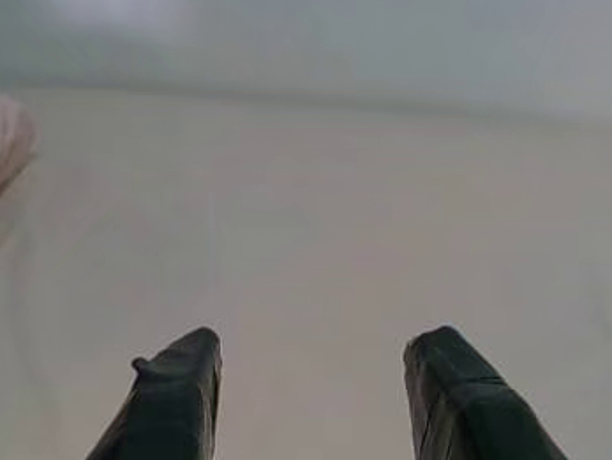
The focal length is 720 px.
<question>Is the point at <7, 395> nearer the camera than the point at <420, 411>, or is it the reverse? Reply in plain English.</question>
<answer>Looks like the point at <420, 411>.</answer>
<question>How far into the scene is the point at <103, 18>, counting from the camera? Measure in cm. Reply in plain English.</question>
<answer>Estimated at 90.7 cm.</answer>
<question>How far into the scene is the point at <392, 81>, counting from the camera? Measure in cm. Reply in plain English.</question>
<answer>It's roughly 88.7 cm from the lens.</answer>
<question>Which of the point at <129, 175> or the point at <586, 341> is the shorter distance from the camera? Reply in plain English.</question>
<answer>The point at <586, 341>.</answer>
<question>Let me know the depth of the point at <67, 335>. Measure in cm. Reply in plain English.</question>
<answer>Somewhere near 57.9 cm.</answer>
